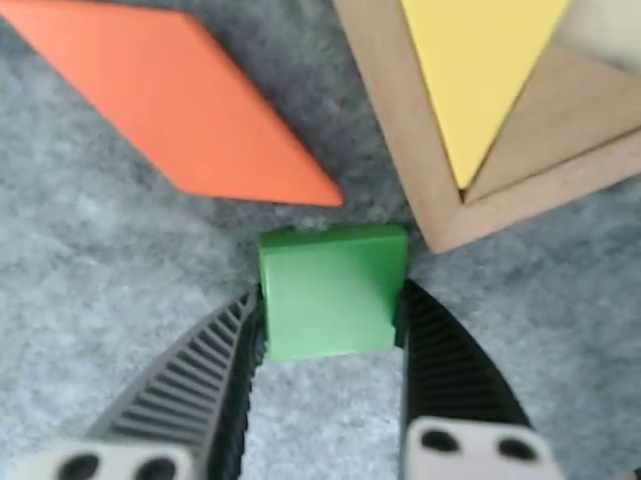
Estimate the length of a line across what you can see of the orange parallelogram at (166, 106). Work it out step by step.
Actual size ≈ 2.6 cm
Edge pixels: (131, 143), (223, 49)
Size in pixels = √((223 - 131)² + (143 - 49)²) = 132 px
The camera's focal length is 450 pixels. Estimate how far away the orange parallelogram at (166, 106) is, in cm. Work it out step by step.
Depth = focal length · actual size / size in pixels = 450 · 2.6 / 132 = 8.9 cm
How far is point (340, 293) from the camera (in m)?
0.11
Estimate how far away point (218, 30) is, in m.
0.09
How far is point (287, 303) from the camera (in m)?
0.11
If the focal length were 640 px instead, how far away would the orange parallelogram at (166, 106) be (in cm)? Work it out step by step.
Depth = focal length · actual size / size in pixels = 640 · 2.6 / 132 = 12.6 cm
